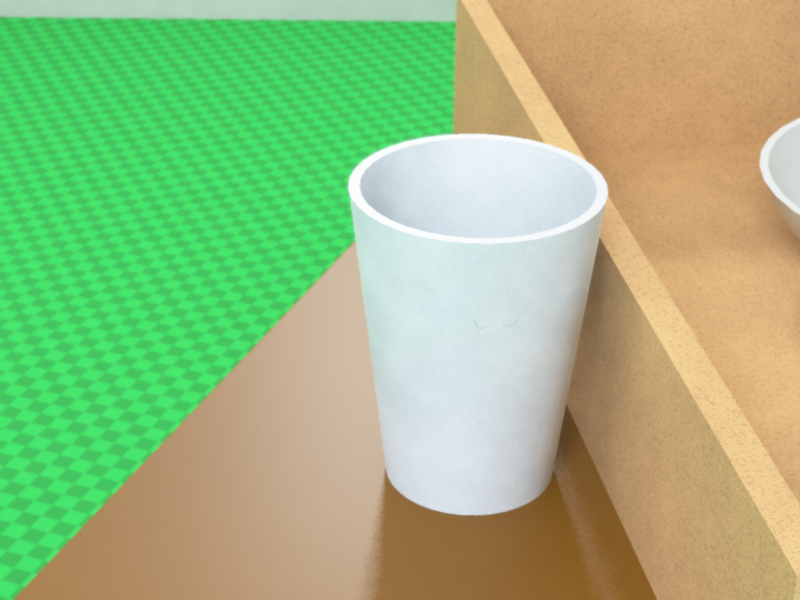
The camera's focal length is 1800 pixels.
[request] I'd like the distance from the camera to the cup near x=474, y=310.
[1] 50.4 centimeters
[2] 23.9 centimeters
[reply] 1
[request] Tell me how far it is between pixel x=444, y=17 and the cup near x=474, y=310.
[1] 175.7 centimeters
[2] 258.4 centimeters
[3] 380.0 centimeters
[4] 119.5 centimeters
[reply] 2
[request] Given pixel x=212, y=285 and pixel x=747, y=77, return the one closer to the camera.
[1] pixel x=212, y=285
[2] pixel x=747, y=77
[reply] 2
